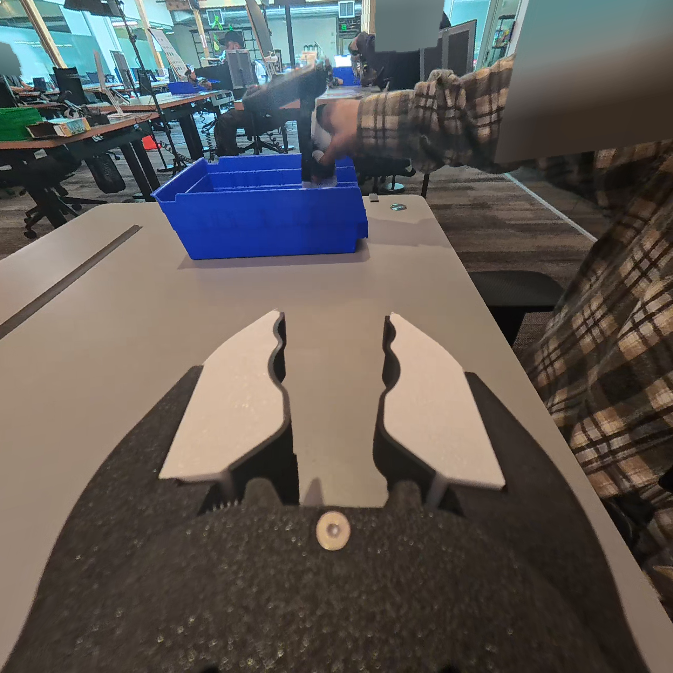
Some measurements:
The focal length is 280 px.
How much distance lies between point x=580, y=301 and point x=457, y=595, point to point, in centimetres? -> 34.9 cm
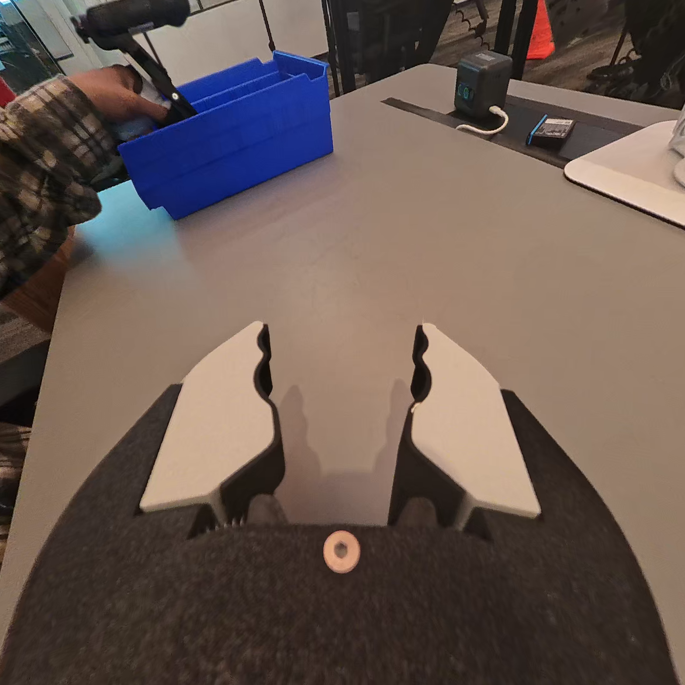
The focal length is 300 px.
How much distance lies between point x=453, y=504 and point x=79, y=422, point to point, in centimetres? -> 30.8 cm
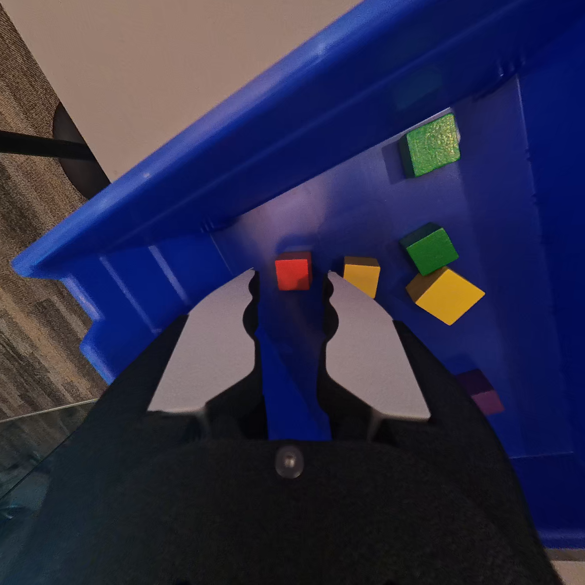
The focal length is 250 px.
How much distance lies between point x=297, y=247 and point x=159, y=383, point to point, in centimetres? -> 11.9 cm
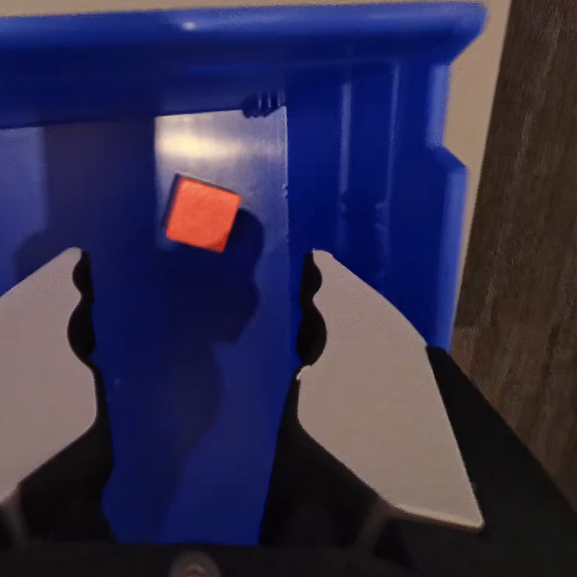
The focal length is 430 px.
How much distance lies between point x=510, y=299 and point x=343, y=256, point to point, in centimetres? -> 119.3 cm
